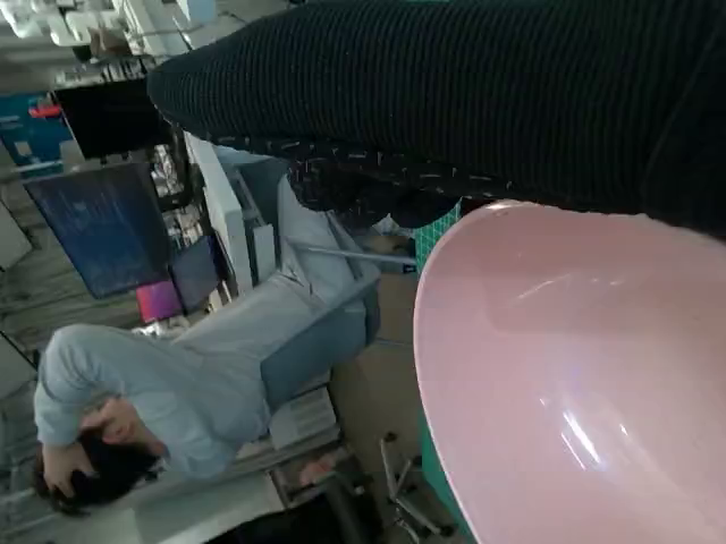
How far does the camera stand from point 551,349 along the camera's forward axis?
204mm

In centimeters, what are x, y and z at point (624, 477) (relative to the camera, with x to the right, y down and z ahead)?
(11.4, 9.0, 19.7)

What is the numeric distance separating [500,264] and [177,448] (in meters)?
1.000

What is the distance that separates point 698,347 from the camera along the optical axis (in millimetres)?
159

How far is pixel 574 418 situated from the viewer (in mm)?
211

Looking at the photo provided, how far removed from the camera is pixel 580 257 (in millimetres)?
160

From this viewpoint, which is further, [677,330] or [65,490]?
[65,490]

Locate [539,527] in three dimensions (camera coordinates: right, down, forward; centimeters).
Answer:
(8.0, 11.6, 20.5)

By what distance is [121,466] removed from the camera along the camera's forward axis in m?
0.966

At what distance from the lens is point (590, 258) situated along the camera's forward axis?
15.9 cm

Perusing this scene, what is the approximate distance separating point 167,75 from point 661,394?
0.200m

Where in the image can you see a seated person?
(170, 397)

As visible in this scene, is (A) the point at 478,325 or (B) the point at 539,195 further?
(A) the point at 478,325

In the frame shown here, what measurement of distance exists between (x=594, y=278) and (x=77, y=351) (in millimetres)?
969

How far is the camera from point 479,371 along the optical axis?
213 millimetres

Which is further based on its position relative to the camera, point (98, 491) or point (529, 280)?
point (98, 491)

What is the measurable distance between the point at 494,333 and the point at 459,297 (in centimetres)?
2.6

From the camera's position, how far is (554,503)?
0.676 feet
